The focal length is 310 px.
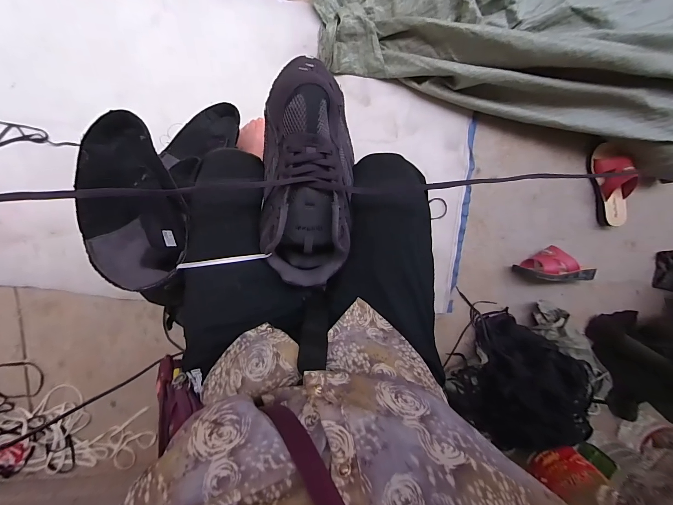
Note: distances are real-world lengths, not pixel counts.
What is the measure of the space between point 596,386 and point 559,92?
77.0 centimetres

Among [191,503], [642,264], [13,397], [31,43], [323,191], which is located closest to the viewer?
[191,503]

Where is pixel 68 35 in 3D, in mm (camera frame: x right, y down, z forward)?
(-627, -508, 720)

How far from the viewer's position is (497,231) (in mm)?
889

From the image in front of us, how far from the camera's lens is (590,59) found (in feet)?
2.201

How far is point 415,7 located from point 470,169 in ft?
1.357

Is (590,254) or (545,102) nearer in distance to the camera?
(545,102)

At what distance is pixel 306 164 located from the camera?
13.79 inches

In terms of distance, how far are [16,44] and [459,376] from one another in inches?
54.59

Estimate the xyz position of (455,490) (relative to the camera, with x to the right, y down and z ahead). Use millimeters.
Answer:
(83, 165, 214)

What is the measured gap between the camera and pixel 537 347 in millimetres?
830

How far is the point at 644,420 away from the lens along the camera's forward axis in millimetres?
928

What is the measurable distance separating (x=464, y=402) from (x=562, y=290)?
44.5cm

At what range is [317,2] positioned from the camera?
76.7 centimetres

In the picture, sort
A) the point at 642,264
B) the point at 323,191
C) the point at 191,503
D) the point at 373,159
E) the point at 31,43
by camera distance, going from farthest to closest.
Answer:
the point at 642,264 → the point at 31,43 → the point at 373,159 → the point at 323,191 → the point at 191,503

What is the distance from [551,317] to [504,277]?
6.45 inches

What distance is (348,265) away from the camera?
427 millimetres

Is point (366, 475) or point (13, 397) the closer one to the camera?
point (366, 475)

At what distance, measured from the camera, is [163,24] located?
0.754m

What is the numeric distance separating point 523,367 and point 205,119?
1014mm

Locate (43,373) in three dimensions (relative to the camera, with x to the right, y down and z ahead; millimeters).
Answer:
(-775, 320, 811)

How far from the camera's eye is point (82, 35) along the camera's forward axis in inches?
28.58

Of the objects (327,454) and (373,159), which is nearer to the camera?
(327,454)
